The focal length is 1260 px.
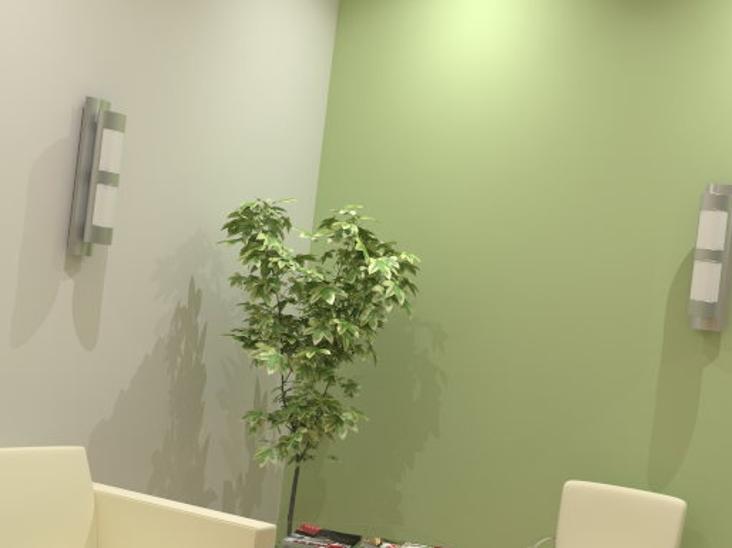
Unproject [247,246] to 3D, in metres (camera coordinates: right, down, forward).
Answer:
(-0.49, -0.11, 5.19)

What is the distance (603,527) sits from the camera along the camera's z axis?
497cm

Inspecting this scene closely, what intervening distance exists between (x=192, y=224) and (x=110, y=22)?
3.05 feet

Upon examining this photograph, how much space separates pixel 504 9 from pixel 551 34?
26 centimetres

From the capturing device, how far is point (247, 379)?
5.67 metres

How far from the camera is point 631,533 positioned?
4928 mm

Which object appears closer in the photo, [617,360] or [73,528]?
[73,528]

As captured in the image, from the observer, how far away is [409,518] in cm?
563

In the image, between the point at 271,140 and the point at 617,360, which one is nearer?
the point at 617,360

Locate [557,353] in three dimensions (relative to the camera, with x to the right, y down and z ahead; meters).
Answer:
(0.81, 0.34, 5.34)

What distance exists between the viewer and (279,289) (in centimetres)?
512

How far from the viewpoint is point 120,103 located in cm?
480

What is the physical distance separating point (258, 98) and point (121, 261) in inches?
42.9

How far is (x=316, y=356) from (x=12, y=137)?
5.03 feet

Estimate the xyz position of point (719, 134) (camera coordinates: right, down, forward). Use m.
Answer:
(1.41, -0.56, 5.07)

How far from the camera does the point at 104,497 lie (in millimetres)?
4307

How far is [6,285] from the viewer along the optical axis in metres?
4.38

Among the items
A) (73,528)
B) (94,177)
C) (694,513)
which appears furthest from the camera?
(694,513)

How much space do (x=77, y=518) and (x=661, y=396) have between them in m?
2.36

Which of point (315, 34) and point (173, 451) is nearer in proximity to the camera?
point (173, 451)

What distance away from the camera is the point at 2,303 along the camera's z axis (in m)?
4.37

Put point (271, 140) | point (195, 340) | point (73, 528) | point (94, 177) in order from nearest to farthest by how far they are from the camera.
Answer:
point (73, 528) → point (94, 177) → point (195, 340) → point (271, 140)

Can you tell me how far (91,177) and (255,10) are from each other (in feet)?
4.29
